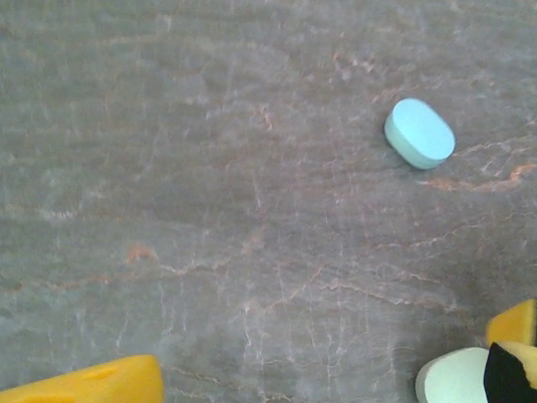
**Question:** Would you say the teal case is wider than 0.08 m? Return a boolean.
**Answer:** false

